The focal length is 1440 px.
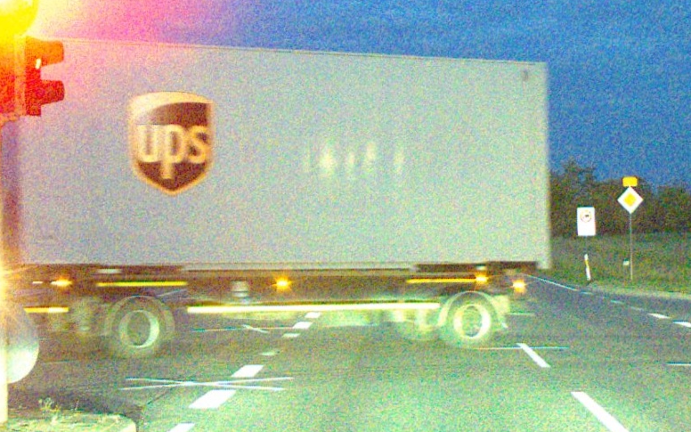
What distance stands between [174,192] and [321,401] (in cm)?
592

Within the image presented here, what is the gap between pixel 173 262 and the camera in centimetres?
1921

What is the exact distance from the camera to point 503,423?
1194 cm

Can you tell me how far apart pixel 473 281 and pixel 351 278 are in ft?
6.10

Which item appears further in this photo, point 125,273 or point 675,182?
point 675,182

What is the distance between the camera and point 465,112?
20.3m

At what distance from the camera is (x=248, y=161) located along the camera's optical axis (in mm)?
19371

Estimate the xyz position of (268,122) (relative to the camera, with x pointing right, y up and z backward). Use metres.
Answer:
(-1.03, 1.20, -19.47)

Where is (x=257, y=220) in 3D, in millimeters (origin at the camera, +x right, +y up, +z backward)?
(-1168, -53, -19372)

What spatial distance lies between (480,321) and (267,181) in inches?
147

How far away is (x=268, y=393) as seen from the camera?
48.0 feet

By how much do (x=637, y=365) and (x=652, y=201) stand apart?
2850 centimetres

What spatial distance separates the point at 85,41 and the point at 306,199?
351 centimetres

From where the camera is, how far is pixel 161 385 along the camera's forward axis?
1532cm

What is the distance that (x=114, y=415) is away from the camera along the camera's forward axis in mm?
11548

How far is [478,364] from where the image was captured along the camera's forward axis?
17.8 metres

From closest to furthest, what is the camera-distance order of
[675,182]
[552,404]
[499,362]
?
[552,404] < [499,362] < [675,182]

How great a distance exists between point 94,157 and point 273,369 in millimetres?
3773

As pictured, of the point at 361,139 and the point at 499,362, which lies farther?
the point at 361,139

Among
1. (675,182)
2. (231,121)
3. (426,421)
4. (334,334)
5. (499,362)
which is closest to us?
(426,421)

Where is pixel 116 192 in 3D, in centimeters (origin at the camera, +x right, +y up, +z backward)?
(-296, 29, -1879)

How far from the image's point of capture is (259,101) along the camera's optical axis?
63.8 ft

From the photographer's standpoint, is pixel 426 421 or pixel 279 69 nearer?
pixel 426 421
